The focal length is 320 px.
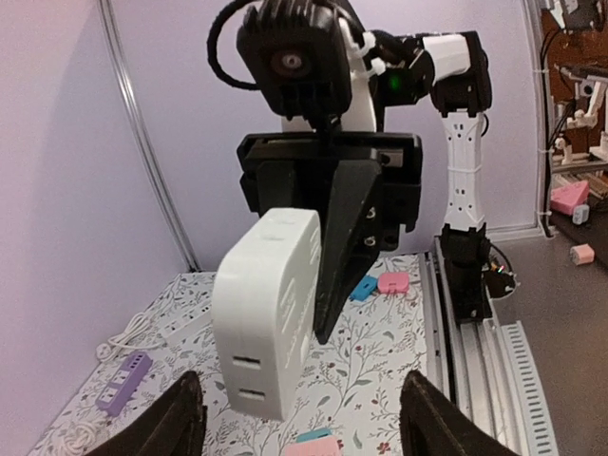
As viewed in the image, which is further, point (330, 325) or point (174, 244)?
point (174, 244)

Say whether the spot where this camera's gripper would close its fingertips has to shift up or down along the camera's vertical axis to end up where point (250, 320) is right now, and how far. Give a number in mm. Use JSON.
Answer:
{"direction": "up", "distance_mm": 29}

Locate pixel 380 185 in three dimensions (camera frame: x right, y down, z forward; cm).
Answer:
(3.7, -1.8, 14.9)

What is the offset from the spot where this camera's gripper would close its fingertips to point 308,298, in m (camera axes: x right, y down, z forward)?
(0.002, -0.027, 0.017)

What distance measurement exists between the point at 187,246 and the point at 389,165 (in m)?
0.93

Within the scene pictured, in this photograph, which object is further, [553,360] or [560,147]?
[560,147]

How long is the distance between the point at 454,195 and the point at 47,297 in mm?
818

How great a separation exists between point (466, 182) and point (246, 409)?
48.7cm

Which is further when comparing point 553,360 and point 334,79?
point 553,360

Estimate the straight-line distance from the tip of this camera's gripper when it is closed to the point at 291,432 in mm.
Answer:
400

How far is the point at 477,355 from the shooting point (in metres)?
0.43

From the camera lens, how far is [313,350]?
1.809ft

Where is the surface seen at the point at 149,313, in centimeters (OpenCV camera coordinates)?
(-41.1, 24.3, 79.2)

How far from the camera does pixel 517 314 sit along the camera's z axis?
470 mm

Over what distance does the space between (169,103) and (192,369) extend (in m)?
0.67

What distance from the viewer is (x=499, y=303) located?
51.1 cm

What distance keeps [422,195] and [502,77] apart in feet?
1.11

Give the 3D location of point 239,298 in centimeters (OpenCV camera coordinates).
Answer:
(-1.5, 1.8, 7.6)

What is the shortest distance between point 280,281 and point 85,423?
682mm

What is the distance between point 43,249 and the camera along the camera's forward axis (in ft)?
1.78

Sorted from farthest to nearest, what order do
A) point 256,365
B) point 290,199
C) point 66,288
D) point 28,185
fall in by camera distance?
point 66,288, point 28,185, point 290,199, point 256,365

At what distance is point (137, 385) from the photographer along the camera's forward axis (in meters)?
0.54

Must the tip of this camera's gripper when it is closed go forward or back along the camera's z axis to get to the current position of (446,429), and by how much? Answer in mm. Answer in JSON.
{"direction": "back", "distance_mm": 34}

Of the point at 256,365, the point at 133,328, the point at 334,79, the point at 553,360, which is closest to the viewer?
the point at 256,365

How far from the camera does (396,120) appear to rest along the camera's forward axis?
0.68m

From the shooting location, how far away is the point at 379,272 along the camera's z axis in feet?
2.35

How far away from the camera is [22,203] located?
50.2cm
